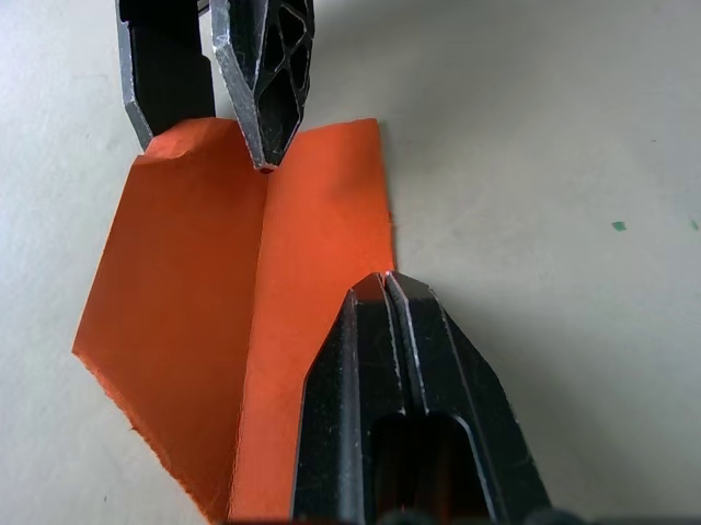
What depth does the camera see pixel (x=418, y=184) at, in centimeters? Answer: ~12.0 cm.
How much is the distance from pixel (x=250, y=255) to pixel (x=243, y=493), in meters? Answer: ~0.059 m.
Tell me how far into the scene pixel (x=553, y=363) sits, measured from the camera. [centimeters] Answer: ~9.0 cm.
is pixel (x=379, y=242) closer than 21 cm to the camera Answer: Yes.
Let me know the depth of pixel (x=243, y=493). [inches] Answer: ~3.2 in.
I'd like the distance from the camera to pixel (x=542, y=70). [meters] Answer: ~0.132 m.
